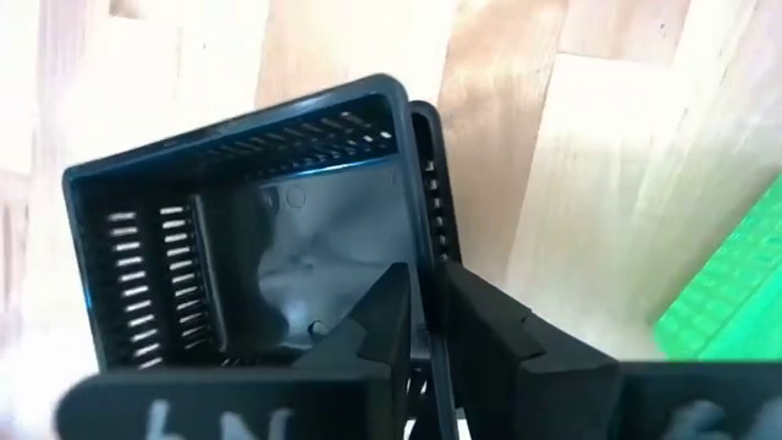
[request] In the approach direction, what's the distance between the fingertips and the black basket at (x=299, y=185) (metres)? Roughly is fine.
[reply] 0.07
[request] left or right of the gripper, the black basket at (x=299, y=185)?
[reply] left
